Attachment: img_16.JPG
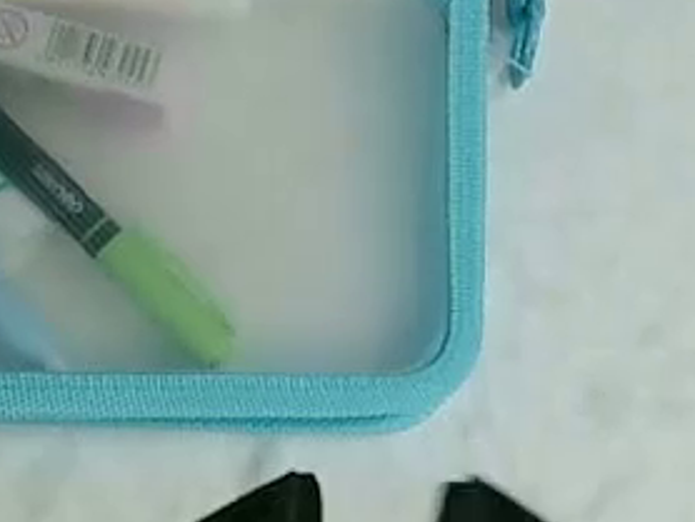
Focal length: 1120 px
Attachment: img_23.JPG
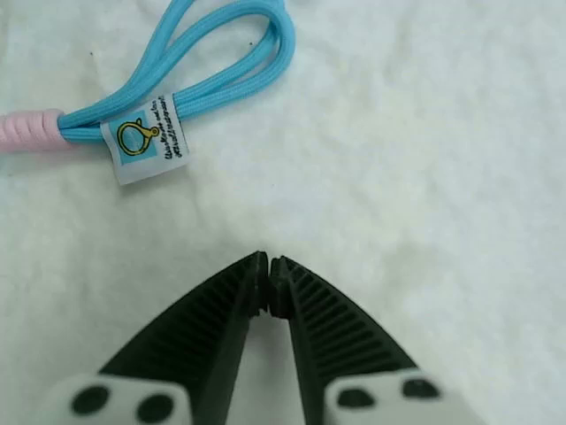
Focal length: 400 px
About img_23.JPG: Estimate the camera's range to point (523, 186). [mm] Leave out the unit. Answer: 139
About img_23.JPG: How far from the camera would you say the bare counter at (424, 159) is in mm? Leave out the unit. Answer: 146
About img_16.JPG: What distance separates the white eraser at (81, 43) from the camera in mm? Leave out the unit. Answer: 309
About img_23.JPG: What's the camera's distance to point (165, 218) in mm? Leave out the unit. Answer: 158
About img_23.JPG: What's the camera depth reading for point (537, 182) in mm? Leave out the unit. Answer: 138
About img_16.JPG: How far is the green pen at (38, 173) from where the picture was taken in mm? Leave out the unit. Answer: 296
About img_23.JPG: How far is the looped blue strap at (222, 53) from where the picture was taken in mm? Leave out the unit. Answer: 159
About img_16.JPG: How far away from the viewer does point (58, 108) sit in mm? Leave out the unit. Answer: 305
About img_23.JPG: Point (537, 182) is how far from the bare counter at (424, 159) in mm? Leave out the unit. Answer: 38
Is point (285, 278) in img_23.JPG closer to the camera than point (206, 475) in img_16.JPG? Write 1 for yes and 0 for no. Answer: 1
